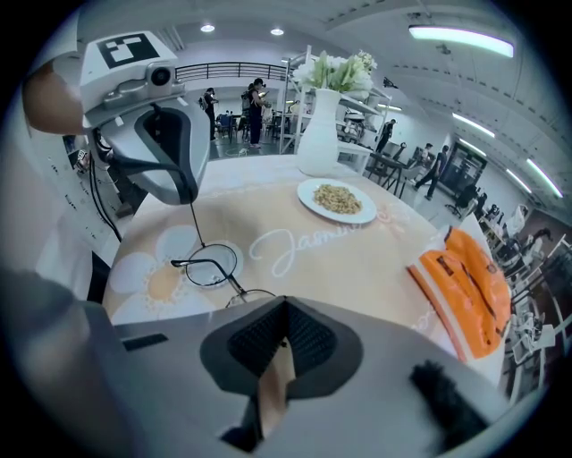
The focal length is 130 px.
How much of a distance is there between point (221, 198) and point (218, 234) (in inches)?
3.70

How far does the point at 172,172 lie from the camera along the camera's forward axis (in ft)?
0.223

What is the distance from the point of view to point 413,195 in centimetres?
259.9

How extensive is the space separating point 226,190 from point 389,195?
0.406 m

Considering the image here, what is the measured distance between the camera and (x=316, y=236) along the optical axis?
0.177 m

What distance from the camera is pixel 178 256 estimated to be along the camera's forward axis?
0.130 m

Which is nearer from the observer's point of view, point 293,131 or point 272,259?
point 272,259

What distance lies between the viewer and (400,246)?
0.177m

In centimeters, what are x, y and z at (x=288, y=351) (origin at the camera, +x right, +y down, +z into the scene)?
(-0.2, 11.1, 9.8)

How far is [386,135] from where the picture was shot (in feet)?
7.727

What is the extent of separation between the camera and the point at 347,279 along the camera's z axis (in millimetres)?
134

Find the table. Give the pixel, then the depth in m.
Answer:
[358,268], 0.145 m

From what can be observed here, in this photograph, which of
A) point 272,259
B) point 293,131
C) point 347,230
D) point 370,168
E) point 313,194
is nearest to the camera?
point 272,259

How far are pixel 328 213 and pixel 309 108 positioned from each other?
256.6 cm

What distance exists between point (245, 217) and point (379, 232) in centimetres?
21.3

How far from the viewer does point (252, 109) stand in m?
2.060

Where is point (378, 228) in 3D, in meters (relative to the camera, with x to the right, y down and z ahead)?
(0.149, -0.002, 0.203)

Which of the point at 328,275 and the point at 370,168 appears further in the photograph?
the point at 370,168
